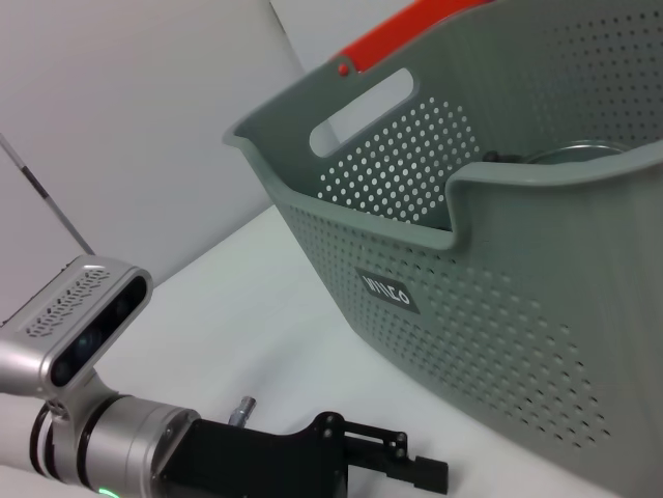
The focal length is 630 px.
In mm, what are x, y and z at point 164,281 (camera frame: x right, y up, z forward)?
(-240, -43, 871)

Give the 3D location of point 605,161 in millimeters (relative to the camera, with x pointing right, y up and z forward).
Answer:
(75, 25, 177)

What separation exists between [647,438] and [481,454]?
0.130 m

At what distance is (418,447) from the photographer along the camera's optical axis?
394 millimetres

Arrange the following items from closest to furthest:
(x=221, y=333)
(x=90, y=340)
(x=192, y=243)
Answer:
(x=90, y=340)
(x=221, y=333)
(x=192, y=243)

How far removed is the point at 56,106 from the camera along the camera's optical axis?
758 millimetres

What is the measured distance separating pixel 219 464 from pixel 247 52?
25.25 inches

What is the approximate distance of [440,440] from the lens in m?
0.390

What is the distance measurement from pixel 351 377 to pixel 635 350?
284 millimetres

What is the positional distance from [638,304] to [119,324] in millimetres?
276

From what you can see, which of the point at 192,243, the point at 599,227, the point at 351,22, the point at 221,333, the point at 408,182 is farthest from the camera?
the point at 192,243

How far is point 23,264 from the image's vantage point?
2.576 ft

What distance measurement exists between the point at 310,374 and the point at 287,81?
1.668ft

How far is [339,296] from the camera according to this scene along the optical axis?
0.467 meters

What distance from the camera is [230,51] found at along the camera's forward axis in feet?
2.753

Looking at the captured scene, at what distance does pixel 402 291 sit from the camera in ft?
1.107

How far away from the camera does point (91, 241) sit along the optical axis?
2.673 ft

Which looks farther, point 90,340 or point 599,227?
point 90,340

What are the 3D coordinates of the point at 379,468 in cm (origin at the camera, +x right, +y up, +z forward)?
(2.4, -12.6, 36.5)

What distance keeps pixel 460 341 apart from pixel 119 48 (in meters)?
0.634

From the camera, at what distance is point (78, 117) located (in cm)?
77.2

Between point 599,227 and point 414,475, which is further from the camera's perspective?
point 414,475

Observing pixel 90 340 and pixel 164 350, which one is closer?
pixel 90 340
